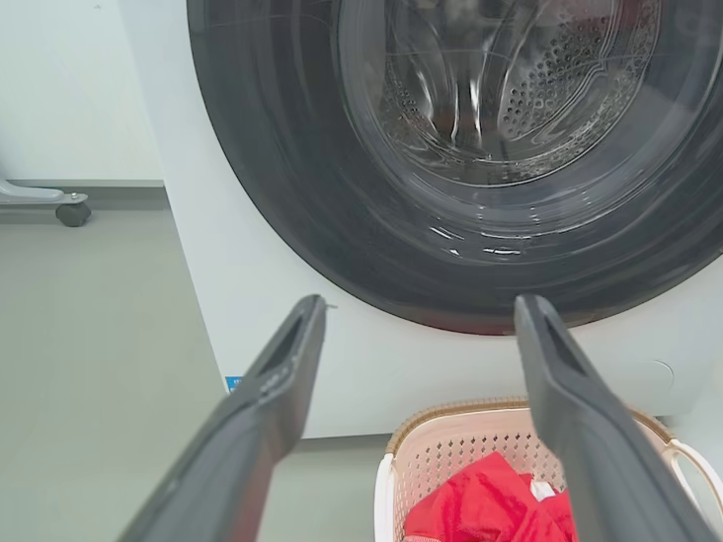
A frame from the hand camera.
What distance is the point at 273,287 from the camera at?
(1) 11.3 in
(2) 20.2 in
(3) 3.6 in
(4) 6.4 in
2
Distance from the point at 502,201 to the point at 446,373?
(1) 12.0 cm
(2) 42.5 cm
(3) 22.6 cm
3
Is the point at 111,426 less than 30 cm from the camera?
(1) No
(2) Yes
1
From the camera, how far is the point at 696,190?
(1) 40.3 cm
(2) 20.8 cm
1
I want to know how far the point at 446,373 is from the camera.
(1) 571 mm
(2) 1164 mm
1
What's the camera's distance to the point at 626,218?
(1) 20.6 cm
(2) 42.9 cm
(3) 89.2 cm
2
